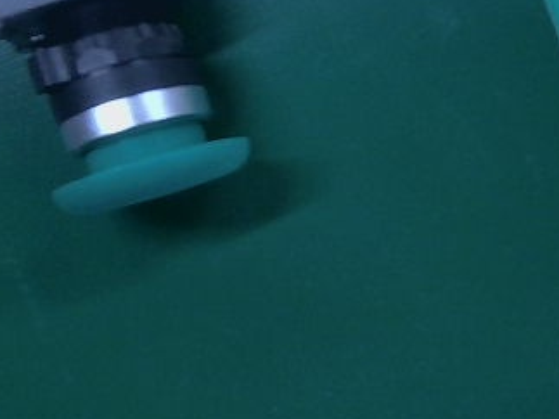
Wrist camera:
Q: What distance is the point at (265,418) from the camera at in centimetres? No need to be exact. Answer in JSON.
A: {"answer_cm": 18}
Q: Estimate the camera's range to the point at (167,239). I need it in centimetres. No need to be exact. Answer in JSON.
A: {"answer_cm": 18}
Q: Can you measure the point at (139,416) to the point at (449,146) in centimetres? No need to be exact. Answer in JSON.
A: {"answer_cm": 9}
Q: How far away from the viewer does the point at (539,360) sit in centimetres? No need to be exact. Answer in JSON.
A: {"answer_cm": 18}
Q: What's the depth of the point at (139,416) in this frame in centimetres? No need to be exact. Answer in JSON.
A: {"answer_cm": 19}
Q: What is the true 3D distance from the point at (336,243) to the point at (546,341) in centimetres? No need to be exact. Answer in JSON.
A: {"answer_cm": 5}
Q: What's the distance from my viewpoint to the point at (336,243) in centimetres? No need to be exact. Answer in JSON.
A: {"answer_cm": 18}
